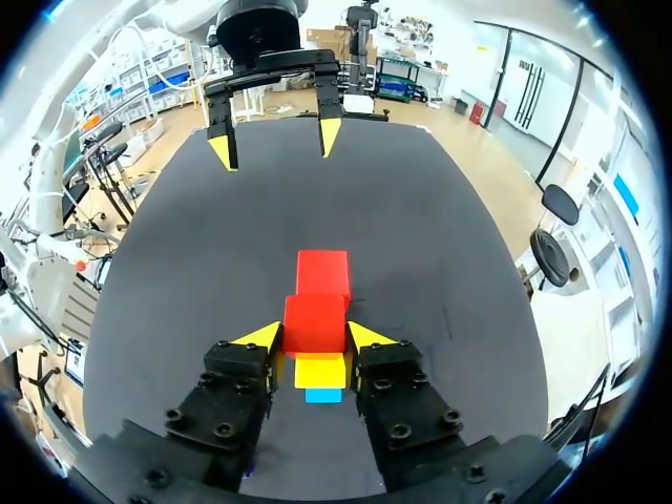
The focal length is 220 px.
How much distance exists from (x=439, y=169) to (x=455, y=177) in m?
0.039

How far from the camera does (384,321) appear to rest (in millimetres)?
222

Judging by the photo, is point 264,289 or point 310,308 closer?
point 310,308

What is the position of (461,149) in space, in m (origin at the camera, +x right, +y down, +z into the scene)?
(1.699, -1.154, 2.138)

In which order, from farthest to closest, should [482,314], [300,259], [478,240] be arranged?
[478,240] > [482,314] > [300,259]

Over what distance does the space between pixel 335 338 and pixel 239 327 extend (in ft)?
0.517

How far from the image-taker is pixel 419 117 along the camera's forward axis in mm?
2648

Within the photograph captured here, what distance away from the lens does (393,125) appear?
0.521 meters

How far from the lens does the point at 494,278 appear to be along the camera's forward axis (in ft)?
0.827

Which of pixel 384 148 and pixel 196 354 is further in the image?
pixel 384 148

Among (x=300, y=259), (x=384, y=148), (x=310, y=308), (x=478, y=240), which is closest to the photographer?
(x=310, y=308)

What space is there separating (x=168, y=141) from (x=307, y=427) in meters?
3.101

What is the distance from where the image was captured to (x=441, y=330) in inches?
8.40

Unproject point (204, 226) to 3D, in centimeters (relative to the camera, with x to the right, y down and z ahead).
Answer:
(-17.3, -2.6, 29.3)

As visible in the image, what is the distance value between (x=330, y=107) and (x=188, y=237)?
9.97 inches

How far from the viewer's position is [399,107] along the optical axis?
9.208 ft

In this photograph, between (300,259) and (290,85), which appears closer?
(300,259)

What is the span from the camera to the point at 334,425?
0.511 feet

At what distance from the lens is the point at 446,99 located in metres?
3.292

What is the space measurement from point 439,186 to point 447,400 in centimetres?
35.4

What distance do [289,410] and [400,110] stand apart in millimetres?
3536

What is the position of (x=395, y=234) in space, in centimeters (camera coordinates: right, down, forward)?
(10.1, -1.3, 29.4)

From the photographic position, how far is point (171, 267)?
24.9 centimetres
